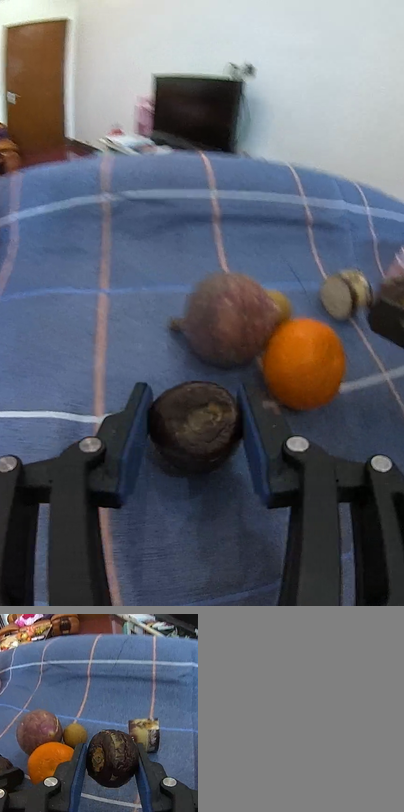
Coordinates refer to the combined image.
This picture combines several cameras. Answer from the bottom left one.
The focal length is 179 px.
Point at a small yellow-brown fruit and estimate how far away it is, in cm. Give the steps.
Pixel: (75, 734)
Edges: (63, 740), (85, 729)
Span in pixels = sqrt((85 - 63)^2 + (740 - 729)^2) = 25 px
True span: about 2.5 cm
Distance from the camera = focal length * true span / span in pixels = 179 * 2.5 / 25 = 17.9 cm
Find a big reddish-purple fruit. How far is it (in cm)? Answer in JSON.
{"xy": [38, 735], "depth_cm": 15.4}
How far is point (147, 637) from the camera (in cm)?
24.8
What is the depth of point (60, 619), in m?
2.814
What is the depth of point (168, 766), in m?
0.155
